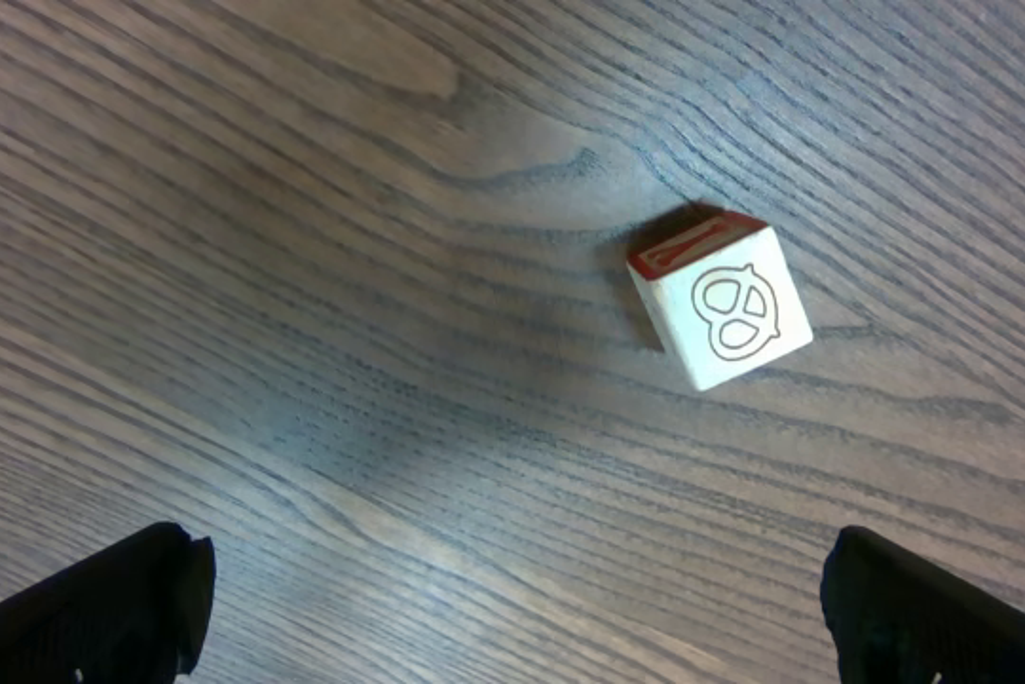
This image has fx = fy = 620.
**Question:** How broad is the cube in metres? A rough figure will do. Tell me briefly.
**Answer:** My estimate is 0.03 m.

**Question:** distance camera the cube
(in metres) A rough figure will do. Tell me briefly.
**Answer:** I'd estimate 0.14 m.

